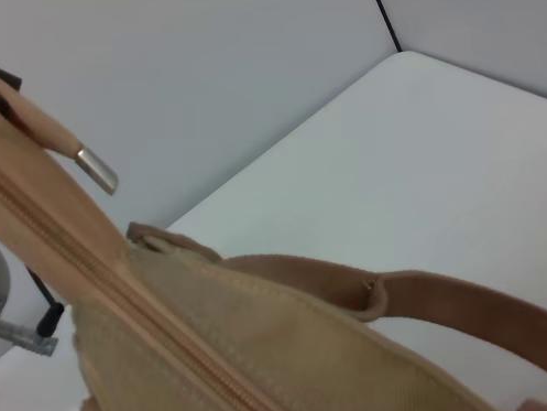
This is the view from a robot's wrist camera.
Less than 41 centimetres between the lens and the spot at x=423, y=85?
no
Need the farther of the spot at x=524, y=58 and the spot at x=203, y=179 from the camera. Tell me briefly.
My answer is the spot at x=203, y=179.
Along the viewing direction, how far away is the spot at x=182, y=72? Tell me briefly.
Depth: 68.4 centimetres.
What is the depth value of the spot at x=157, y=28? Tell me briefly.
The camera is 65.4 centimetres from the spot at x=157, y=28.
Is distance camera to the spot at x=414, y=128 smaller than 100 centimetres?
yes
